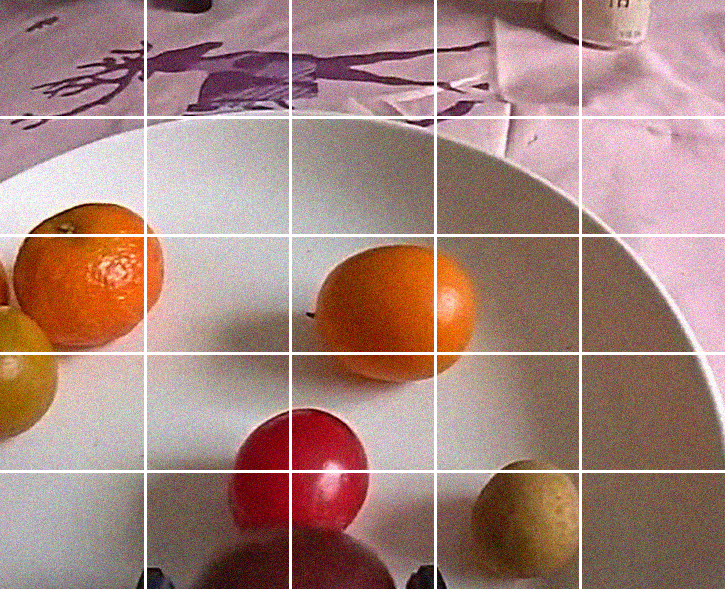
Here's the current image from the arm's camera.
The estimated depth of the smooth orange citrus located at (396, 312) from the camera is 165 millimetres.
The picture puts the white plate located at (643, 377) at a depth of 158 millimetres.
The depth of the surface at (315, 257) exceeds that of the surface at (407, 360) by 52 millimetres.
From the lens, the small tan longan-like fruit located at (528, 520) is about 132 millimetres away.
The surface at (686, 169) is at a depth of 260 millimetres.
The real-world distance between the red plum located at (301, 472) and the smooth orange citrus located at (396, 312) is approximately 47 millimetres.
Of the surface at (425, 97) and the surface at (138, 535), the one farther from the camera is the surface at (425, 97).
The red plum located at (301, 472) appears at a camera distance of 137 millimetres.
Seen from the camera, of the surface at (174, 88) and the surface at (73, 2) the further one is the surface at (73, 2).
